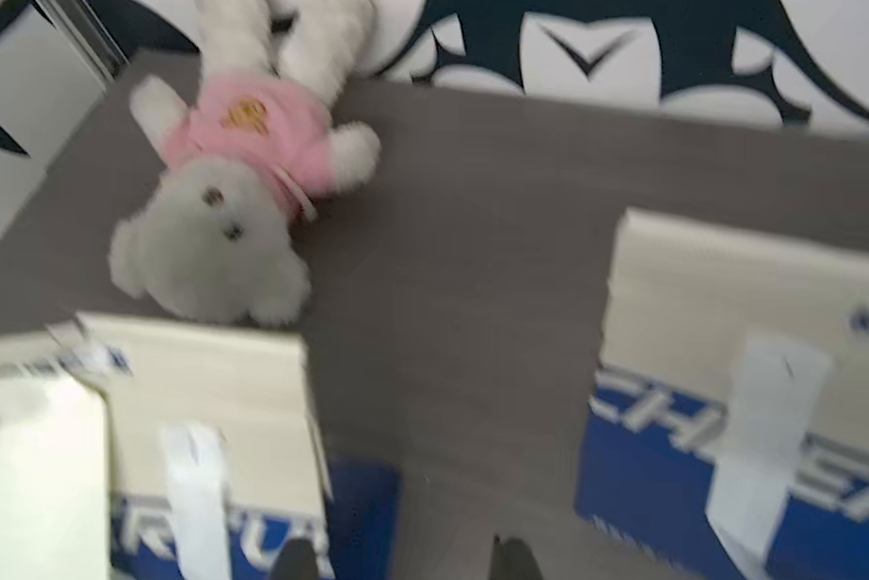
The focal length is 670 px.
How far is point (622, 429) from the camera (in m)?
0.276
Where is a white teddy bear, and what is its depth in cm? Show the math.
Pixel: (257, 151)
Edge pixels: (143, 131), (377, 164)
Size in the image = √((377 − 143)² + (164 − 131)²) = 236 px
Real size ≈ 20.6 cm
Depth = focal length × real size ÷ size in the image = 670 × 20.6 ÷ 236 = 58.5 cm
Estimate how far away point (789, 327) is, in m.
0.206
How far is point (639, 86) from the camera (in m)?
0.583
